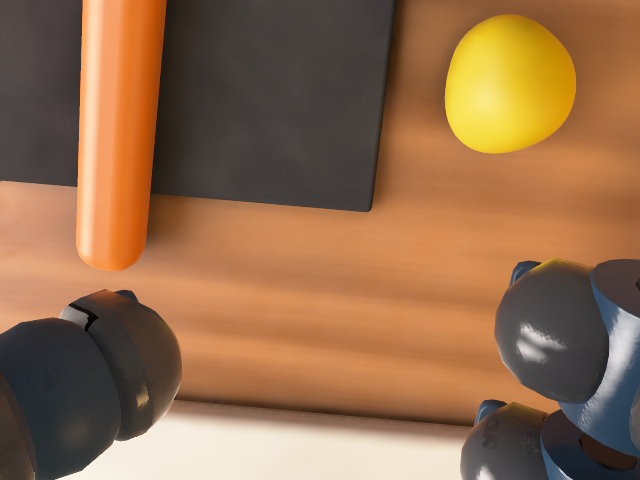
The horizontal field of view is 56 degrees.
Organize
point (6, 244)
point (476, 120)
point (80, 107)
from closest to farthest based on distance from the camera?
1. point (476, 120)
2. point (80, 107)
3. point (6, 244)

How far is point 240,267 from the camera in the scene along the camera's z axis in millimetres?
345

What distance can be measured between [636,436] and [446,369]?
0.970 feet

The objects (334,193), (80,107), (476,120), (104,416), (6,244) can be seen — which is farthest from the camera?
(6,244)

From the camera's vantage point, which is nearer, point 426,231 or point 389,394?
point 426,231

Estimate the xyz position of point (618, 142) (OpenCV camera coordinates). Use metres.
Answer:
(0.149, -0.049, 0.303)

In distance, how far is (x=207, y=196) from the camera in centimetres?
31.8

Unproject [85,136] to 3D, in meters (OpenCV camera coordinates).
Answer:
(-0.109, -0.048, 0.282)

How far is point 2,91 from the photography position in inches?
11.76

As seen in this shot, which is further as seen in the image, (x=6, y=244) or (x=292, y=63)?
(x=6, y=244)

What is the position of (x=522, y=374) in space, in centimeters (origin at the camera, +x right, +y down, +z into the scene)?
(3.0, 2.0, 9.0)

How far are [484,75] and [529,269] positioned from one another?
0.544 feet

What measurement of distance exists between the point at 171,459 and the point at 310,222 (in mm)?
180

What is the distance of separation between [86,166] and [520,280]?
24.3cm

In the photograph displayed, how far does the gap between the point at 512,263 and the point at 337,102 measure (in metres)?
0.133

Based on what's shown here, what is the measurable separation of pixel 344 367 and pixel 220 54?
7.75 inches

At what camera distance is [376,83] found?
288 mm

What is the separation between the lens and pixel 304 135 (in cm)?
30.1

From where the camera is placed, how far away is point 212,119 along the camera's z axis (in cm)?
30.0

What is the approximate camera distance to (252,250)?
1.115ft

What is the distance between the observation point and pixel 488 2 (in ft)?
0.911

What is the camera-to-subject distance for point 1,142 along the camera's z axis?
1.018 ft

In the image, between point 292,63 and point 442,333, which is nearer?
point 292,63
